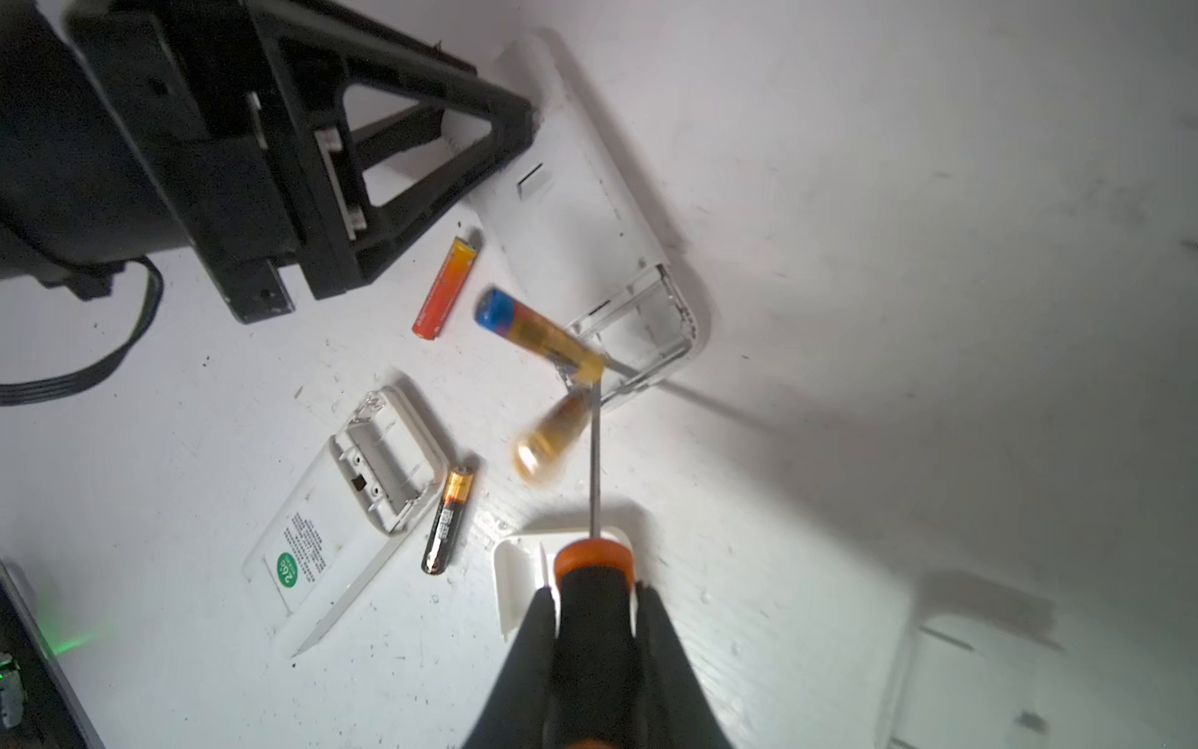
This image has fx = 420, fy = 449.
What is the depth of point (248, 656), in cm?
23.1
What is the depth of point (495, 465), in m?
0.174
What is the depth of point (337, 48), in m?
0.097
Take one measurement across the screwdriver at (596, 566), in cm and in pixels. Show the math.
True span ≈ 1.7 cm
Opposite edges: (554, 564), (634, 568)
Apparent span = √((634 − 554)² + (568 − 564)²) = 80 px
